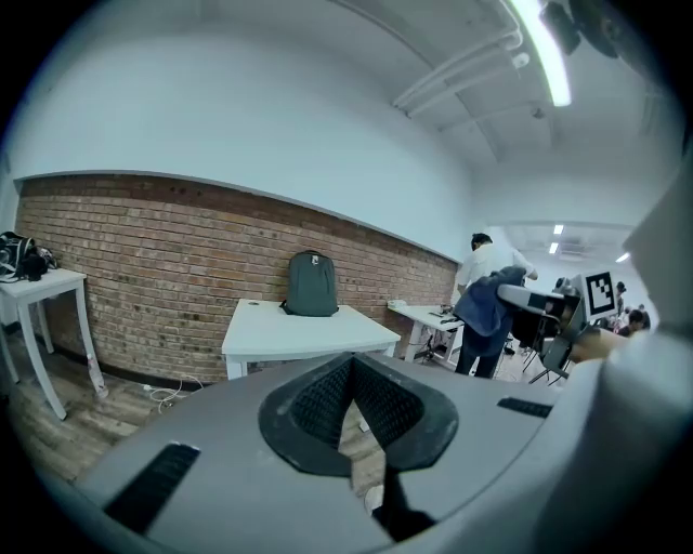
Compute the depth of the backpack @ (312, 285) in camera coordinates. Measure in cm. It's about 91 centimeters away.
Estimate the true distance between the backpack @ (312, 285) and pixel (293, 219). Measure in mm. It comes to 486 millimeters.
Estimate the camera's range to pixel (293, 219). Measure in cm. It's 104 centimeters away.
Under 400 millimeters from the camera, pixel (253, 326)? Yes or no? No
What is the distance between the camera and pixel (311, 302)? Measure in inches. The depth is 34 inches.
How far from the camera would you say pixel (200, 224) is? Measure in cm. About 75 centimeters from the camera.
